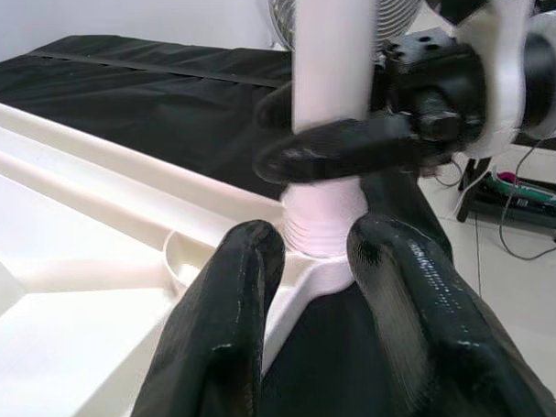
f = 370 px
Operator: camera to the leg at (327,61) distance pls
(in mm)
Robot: 168 millimeters
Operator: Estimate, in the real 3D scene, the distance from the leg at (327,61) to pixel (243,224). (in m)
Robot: 0.108 meters
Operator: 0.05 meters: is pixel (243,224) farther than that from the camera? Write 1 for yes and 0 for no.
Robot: 1
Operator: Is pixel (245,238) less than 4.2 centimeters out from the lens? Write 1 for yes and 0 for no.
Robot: 0
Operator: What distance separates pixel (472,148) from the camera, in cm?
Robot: 17.7 centimeters
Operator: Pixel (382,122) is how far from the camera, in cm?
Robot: 16.6 centimeters
